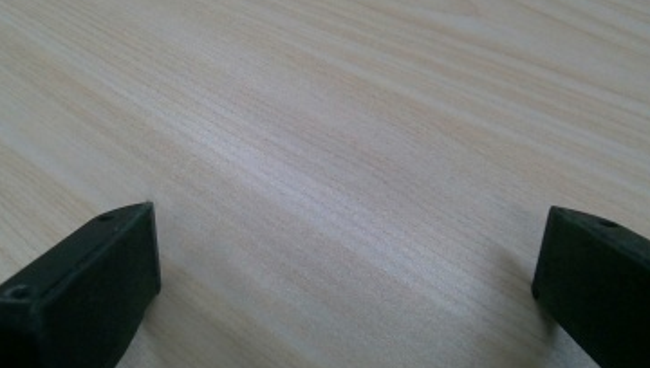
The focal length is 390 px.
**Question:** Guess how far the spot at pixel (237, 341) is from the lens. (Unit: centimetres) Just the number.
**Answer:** 9.3

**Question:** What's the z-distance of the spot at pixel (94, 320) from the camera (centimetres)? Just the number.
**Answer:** 6.1

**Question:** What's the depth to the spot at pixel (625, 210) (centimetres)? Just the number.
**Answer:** 11.3

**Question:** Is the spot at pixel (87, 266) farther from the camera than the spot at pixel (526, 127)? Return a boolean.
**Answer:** False

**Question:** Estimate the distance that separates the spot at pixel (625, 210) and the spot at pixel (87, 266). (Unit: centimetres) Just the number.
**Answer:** 13.2

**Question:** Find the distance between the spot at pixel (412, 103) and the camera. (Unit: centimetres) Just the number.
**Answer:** 12.7

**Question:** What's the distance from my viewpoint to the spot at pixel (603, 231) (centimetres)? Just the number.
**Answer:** 7.1

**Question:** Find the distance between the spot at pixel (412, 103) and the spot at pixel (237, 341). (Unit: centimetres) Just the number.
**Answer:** 8.7

